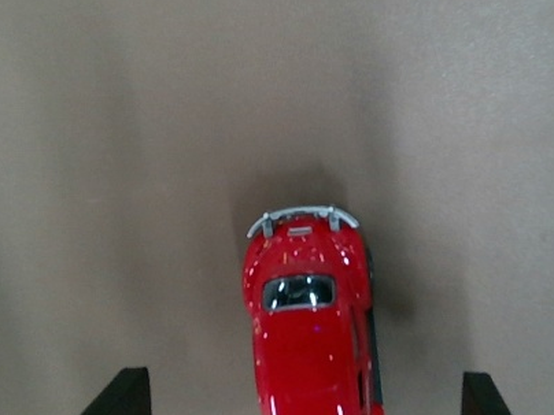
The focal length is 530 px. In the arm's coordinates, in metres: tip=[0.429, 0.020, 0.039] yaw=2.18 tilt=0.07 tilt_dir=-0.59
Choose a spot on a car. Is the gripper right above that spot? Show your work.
Car: at (307, 269)
Spot straight below the gripper: (312, 378)
Offset right in the picture ≈ -0.003 m
Offset up in the picture ≈ 0.033 m
Picture right, in the arm's axes = (cos(yaw), sin(yaw)) = (cos(2.18), sin(2.18)) = (-0.572, 0.820)
Picture up, in the arm's axes = (-sin(yaw), cos(yaw)) = (-0.820, -0.572)
Move = offset right × picture right + offset up × picture up = -0.003 × (-0.572, 0.820) + 0.033 × (-0.820, -0.572) = (-0.025, -0.021) m
Target = tip + move = (0.429, 0.020) + (-0.025, -0.021) = (0.404, -0.001) m
Distance to move = √((-0.025)² + (-0.021)²) = 0.033 m
Lined up (within 0.02 m)? 0.033 ≥ 0.02, so no
